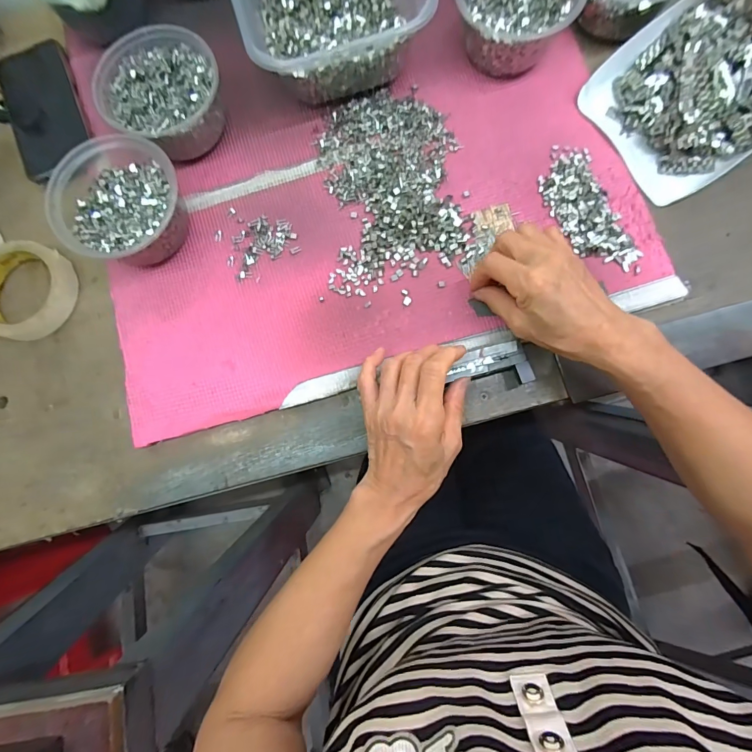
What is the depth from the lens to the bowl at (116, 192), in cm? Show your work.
Opposite edges: (44, 207), (186, 207)
Physical span across the line of sight ≈ 13.4 cm
Apparent span = 186 − 44 = 142 px
Focal length ≈ 400 px
Distance = focal length × physical span ÷ apparent span = 400 × 13.4 ÷ 142 = 37.7 cm
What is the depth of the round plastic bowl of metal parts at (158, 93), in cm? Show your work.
Opposite edges: (172, 25), (173, 161)
Physical span across the line of sight ≈ 13.4 cm
Apparent span = √((173 − 172)² + (161 − 25)²) = 136 px
Distance = focal length × physical span ÷ apparent span = 400 × 13.4 ÷ 136 = 39.4 cm
